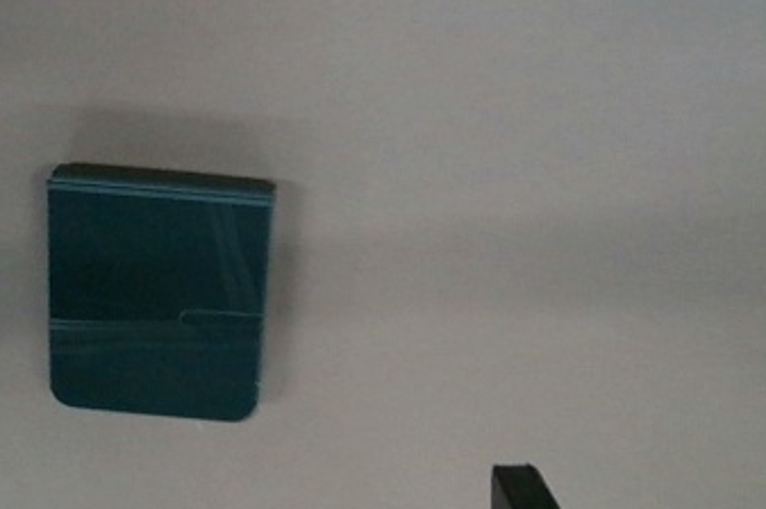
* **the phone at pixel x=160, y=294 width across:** 7 cm.
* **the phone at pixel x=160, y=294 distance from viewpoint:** 28 cm.
